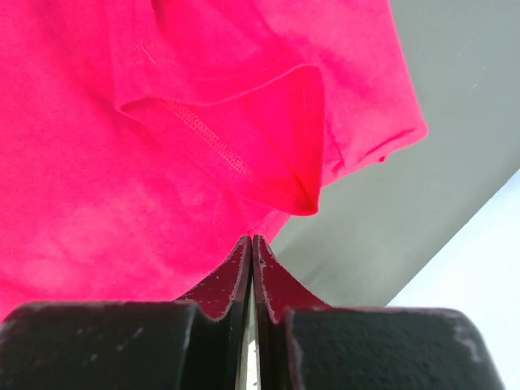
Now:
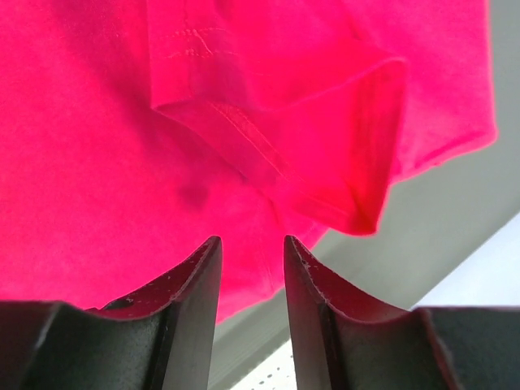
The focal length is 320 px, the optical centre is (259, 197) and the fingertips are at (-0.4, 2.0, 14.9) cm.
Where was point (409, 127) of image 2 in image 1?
[346, 126]
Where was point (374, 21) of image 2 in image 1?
[298, 39]
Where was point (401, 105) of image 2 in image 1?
[324, 102]
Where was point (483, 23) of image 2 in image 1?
[393, 36]
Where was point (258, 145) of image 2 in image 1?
[208, 139]
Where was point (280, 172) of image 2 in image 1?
[231, 163]
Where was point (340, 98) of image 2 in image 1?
[277, 101]
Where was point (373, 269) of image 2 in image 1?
[340, 262]
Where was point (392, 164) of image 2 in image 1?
[324, 153]
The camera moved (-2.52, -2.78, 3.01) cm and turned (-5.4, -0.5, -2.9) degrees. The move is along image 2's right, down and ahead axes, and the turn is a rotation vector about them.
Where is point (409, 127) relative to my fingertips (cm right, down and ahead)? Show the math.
Match in image 1: (346, 126)
Lens distortion: small
With the camera's turn undone = (346, 126) rotated by (5.4, 0.5, 2.9) degrees = (356, 98)
Parallax in x = 356 - 409 = -53 px
Pixels from centre = 356 - 259 = 97 px
Depth = (focal length · move right - pixels from centre · move ahead) / parallax = (320 · (-2.52) - 97 · 3.01) / (-53) = (-806.4 - 291.97) / (-53) = -1098.37 / (-53) = 20.7 cm
Right of the camera = (x - centre x) · depth / focal length = (409 - 259) · 20.7 / 320 = 9.7 cm
Down from the camera = (y - centre y) · depth / focal length = (127 - 197) · 20.7 / 320 = -4.5 cm
From the fingertips = (right, down, depth) - fingertips = (9.7, -4.5, 20.7) - (-0.4, 2.0, 14.9) = (10.1, -6.5, 5.8) cm
Is that point where the fingertips would close? no
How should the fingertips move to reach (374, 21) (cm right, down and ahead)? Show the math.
Match in image 1: (298, 39)
Lens distortion: small
With the camera's turn undone = (298, 39) rotated by (5.4, 0.5, 2.9) degrees = (312, 2)
Parallax in x = 312 - 374 = -62 px
Pixels from centre = 312 - 259 = 53 px
Depth = (focal length · move right - pixels from centre · move ahead) / parallax = (320 · (-2.52) - 53 · 3.01) / (-62) = (-806.4 - 159.53) / (-62) = -965.93 / (-62) = 15.6 cm
Right of the camera ≈ 5.7 cm
Down from the camera ≈ -8.7 cm
From the fingertips = (right, down, depth) - fingertips = (5.7, -8.7, 15.6) - (-0.4, 2.0, 14.9) = (6.1, -10.7, 0.7) cm
Is that point where the fingertips would close? no
